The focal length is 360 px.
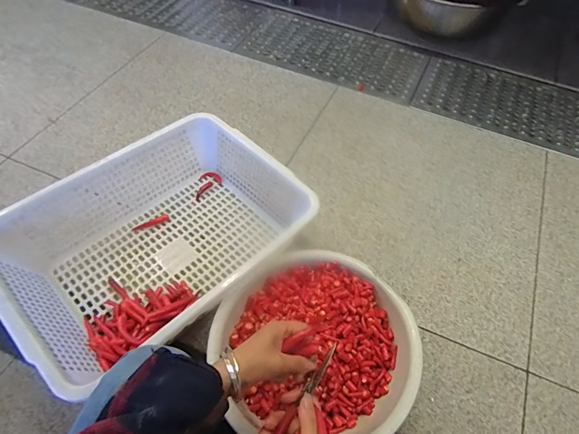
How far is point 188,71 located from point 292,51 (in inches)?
12.54

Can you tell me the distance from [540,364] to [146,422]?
24.97 inches

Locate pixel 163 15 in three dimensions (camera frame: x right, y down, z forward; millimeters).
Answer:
(-404, -662, 1228)

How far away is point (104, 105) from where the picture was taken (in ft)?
3.231

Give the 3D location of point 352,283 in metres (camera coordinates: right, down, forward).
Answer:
(0.111, 0.115, 0.613)

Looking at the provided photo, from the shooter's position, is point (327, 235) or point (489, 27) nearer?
point (327, 235)

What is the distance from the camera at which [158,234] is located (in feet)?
2.490

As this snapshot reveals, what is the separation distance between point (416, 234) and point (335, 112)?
0.404m

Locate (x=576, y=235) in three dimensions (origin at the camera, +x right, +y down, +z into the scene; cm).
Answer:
(63.5, 4.1, 72.9)

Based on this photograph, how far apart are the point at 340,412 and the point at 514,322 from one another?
14.74 inches

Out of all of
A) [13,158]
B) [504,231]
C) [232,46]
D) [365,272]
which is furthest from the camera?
[232,46]

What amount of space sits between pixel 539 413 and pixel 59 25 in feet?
5.177

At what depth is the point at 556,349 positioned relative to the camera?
1.993 feet

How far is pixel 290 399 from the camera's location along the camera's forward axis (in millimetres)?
422

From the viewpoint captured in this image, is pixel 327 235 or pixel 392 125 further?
pixel 392 125

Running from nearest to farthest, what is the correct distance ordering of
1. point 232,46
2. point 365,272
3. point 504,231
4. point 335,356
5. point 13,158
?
point 335,356 < point 365,272 < point 504,231 < point 13,158 < point 232,46

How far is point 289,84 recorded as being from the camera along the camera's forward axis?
1.035m

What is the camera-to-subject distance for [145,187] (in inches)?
30.61

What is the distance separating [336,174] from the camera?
84.3 centimetres

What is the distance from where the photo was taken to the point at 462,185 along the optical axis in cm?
80.9

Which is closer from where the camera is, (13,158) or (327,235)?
(327,235)

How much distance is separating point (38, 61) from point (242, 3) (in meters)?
0.643

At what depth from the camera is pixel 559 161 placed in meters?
0.837
